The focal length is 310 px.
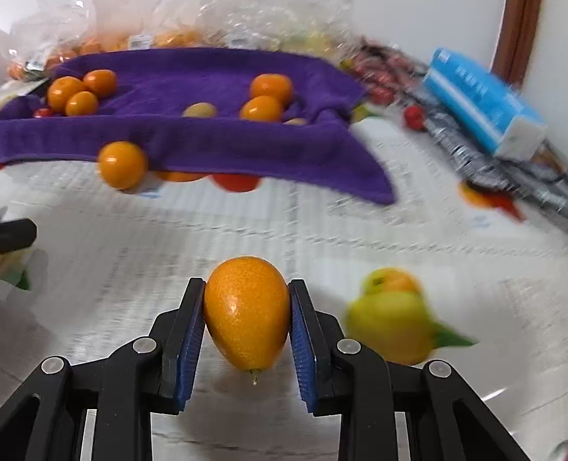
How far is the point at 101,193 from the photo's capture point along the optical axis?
18.8 cm

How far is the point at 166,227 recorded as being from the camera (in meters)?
0.176

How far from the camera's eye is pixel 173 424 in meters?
0.100

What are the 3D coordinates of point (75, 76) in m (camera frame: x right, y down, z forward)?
(-0.266, -0.199, 0.293)

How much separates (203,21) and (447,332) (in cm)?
43.2

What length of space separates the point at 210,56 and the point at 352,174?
0.836 ft

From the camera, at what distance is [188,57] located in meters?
0.330

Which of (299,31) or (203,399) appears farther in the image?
(299,31)

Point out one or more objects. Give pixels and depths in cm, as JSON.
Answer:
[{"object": "oval orange kumquat", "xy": [246, 319], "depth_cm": 9.8}, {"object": "purple towel", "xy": [190, 135], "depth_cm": 19.6}]

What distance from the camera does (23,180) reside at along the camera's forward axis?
0.187m

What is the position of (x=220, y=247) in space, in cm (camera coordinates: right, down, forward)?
(-3.6, 1.0, 17.1)

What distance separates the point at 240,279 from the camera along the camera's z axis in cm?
10.6

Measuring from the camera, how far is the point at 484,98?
25.8 centimetres

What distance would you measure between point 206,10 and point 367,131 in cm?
27.3

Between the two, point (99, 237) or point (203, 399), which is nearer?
point (203, 399)

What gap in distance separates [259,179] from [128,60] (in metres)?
0.287

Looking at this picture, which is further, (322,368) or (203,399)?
(203,399)

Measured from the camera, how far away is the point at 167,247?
16.5 centimetres
